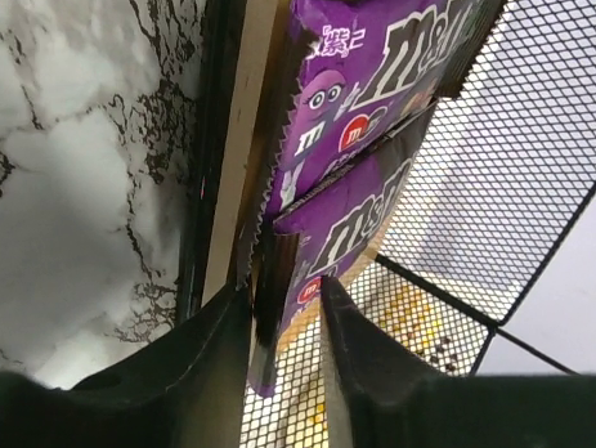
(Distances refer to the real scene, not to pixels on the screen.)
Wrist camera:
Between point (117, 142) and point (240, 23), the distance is 3.5 centimetres.
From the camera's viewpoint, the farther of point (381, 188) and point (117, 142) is point (381, 188).
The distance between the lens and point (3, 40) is 7.4 centimetres.
